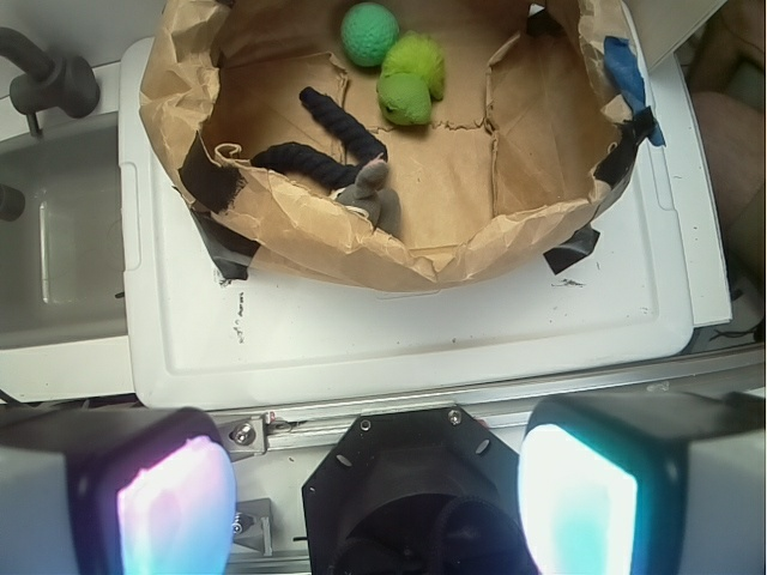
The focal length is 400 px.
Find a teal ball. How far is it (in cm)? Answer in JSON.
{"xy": [368, 26], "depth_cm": 26.1}
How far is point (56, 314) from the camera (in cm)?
34.2
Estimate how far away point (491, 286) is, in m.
0.283
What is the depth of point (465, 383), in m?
0.280
